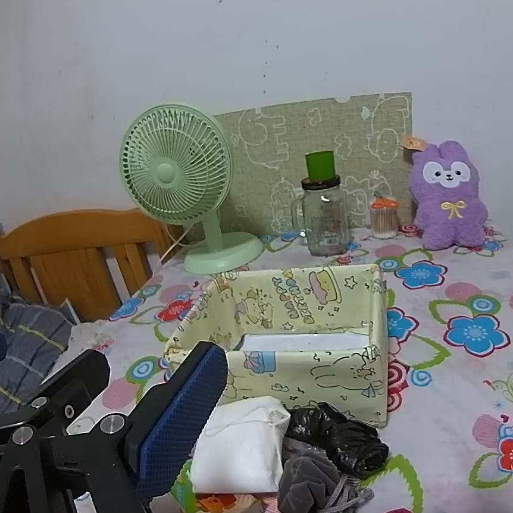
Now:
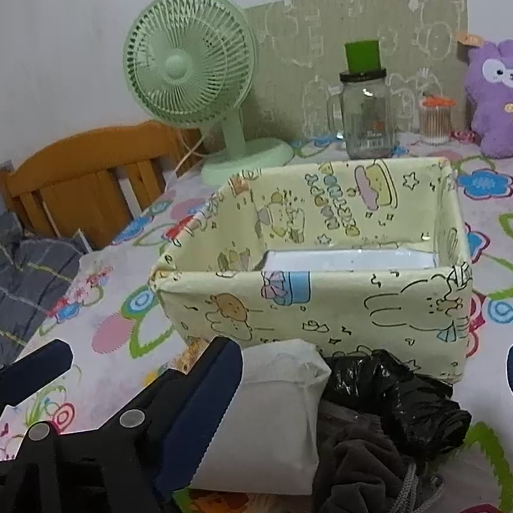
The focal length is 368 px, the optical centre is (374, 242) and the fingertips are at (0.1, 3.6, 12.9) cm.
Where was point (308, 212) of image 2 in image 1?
[275, 305]
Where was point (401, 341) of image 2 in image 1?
[338, 397]
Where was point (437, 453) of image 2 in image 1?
[364, 472]
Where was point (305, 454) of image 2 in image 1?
[273, 466]
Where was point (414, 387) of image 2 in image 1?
[347, 427]
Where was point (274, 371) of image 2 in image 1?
[252, 415]
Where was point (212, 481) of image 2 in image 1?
[211, 485]
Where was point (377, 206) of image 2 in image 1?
[326, 302]
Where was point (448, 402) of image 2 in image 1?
[372, 438]
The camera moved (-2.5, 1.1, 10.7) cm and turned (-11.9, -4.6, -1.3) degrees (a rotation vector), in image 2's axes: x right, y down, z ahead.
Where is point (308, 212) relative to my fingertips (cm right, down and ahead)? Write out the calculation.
Match in image 1: (275, 305)
Lens distortion: too large to triangulate
Estimated depth ≈ 33.2 cm
Right of the camera = (x − centre x) × depth / focal length = (308 − 374) × 33.2 / 368 = -6.0 cm
Down from the camera = (y − centre y) × depth / focal length = (212 − 242) × 33.2 / 368 = -2.7 cm
From the fingertips = (right, down, depth) − fingertips = (-6.0, -2.7, 33.2) − (0.1, 3.6, 12.9) = (-6.1, -6.3, 20.3) cm
Would the fingertips close on that exact spot? no
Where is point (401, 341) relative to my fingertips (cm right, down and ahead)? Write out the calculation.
Match in image 1: (338, 397)
Lens distortion: too large to triangulate
Estimated depth ≈ 20.9 cm
Right of the camera ≈ 1.6 cm
Down from the camera ≈ 5.8 cm
From the fingertips = (right, down, depth) − fingertips = (1.6, 5.8, 20.9) − (0.1, 3.6, 12.9) = (1.5, 2.2, 8.0) cm
Would the fingertips close on that exact spot? no
